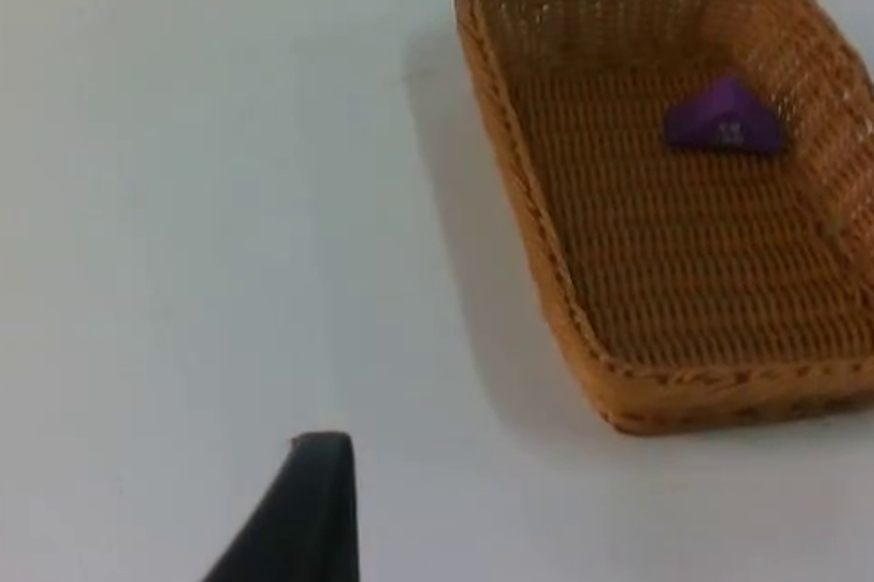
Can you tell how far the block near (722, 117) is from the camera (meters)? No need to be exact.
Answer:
0.59
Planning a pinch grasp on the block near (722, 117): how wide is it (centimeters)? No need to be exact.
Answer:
4
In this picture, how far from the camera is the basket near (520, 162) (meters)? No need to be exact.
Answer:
0.52
